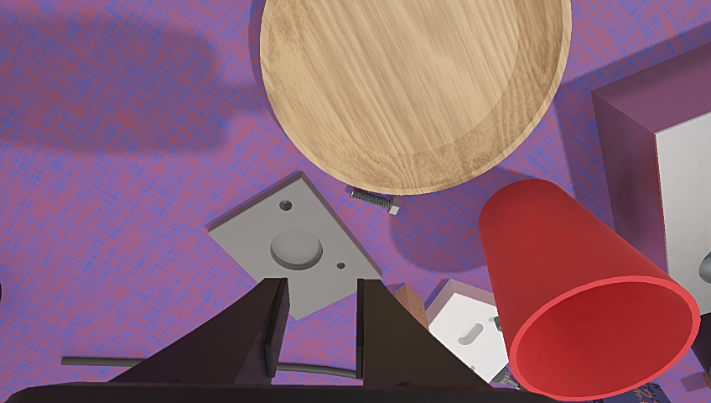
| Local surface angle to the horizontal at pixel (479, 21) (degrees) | 0 |
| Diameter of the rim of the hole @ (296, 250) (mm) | 32 |
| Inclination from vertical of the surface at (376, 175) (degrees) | 51 |
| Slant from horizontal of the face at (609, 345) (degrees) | 83 |
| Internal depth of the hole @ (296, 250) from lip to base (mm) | 6 |
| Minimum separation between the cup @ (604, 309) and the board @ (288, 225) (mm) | 65 |
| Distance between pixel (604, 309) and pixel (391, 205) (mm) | 124 |
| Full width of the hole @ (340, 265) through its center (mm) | 5 |
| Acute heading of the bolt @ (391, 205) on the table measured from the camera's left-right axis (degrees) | 22 |
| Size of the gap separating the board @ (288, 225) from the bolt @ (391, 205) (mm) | 15 |
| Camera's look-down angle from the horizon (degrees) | 58 |
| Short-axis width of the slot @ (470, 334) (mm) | 11 |
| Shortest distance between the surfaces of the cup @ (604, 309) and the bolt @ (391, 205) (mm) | 50 |
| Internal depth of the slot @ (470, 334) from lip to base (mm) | 7 |
